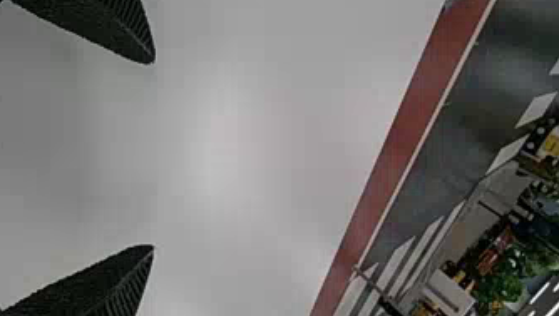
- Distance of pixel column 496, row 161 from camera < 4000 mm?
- nope
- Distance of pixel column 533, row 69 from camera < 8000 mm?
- yep
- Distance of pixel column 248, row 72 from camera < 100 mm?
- nope
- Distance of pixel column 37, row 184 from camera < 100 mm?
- nope
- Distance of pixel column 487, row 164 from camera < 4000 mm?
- nope
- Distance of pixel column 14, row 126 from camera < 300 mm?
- yep
